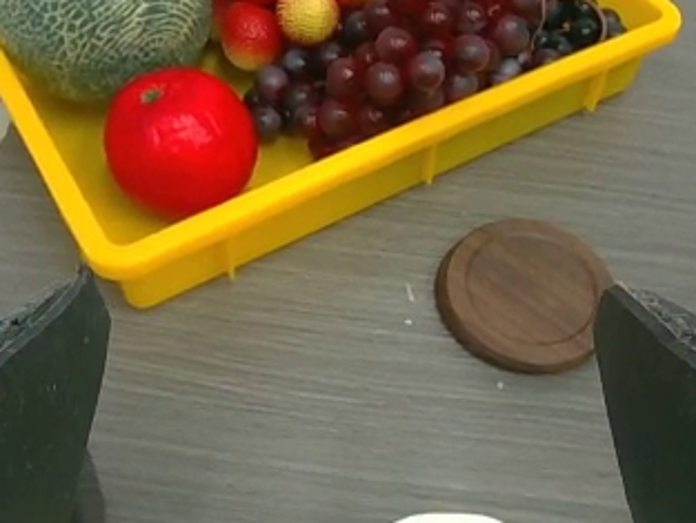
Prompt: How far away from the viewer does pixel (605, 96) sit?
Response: Maybe 539mm.

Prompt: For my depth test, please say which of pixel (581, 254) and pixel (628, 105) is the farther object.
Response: My answer is pixel (628, 105).

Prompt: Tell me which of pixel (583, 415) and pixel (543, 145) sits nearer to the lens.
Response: Closer: pixel (583, 415)

